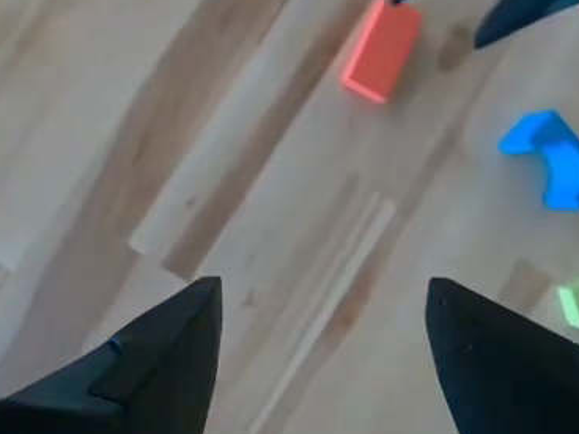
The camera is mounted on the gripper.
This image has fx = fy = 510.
In real life, the red-orange bar is about 6.1 centimeters long.
To grasp the red-orange bar, the gripper must open about 3.2 centimeters.
Relative to the camera, the red-orange bar sits at a depth of 31.2 centimeters.
